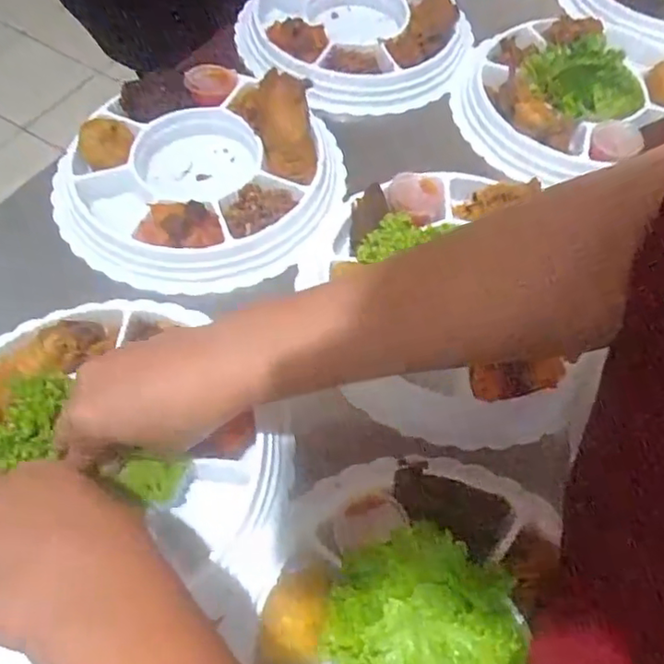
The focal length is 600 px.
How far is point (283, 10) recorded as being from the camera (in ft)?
2.075

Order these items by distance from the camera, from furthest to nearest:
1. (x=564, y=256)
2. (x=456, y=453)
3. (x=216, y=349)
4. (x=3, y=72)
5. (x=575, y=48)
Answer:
1. (x=3, y=72)
2. (x=575, y=48)
3. (x=456, y=453)
4. (x=216, y=349)
5. (x=564, y=256)

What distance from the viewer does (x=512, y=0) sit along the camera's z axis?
2.366ft

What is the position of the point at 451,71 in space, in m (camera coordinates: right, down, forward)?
(0.114, -0.249, 0.577)

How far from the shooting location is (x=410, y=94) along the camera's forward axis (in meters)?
0.567

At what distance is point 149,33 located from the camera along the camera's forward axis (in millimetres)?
778

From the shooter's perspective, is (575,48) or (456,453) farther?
(575,48)

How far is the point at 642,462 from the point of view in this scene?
0.301 metres

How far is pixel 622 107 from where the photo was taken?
0.537 metres

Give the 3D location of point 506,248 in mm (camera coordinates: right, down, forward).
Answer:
(83, -40, 287)

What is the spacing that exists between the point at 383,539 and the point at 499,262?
0.515 feet

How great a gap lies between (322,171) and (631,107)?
0.289 metres

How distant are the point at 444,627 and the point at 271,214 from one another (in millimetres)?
305

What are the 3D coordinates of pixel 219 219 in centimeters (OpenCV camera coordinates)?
(-8.4, -8.3, 44.9)

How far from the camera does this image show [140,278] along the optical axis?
1.460ft

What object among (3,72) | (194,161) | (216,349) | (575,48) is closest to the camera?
(216,349)

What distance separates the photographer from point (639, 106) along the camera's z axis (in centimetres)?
54.1

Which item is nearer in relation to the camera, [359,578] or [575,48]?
[359,578]

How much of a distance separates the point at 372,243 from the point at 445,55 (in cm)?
26.0

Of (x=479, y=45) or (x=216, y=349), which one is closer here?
(x=216, y=349)

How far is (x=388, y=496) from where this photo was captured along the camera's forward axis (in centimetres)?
34.1

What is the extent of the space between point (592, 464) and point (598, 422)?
24mm

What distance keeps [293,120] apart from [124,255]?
0.563 feet
